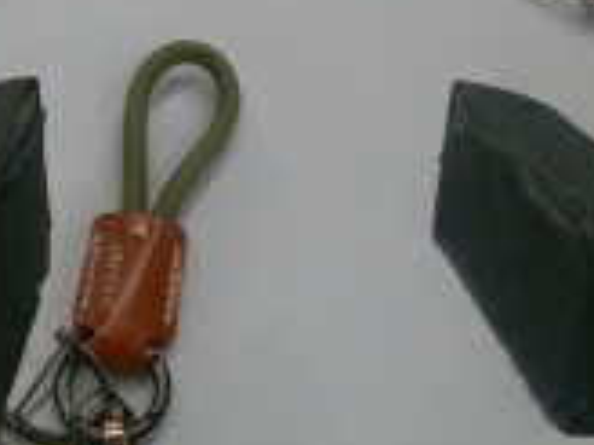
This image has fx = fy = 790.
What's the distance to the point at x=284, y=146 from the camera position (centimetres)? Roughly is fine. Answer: 24 cm.
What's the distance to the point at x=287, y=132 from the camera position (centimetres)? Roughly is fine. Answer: 25 cm.
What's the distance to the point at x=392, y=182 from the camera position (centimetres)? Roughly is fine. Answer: 25 cm.
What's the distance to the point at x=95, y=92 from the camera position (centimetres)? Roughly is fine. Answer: 23 cm.
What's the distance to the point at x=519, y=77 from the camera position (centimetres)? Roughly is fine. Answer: 29 cm.
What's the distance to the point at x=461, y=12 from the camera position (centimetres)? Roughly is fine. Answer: 30 cm.
